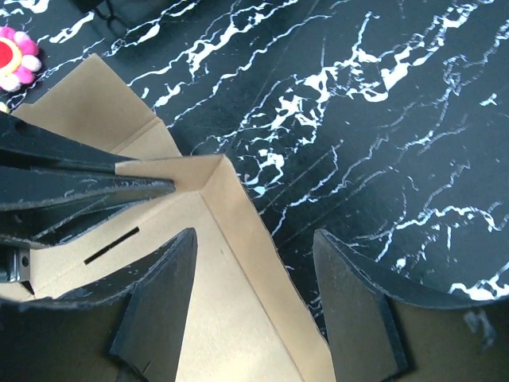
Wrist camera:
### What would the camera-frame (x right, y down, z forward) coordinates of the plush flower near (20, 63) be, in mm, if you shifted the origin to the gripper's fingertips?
(-228, -146, 149)

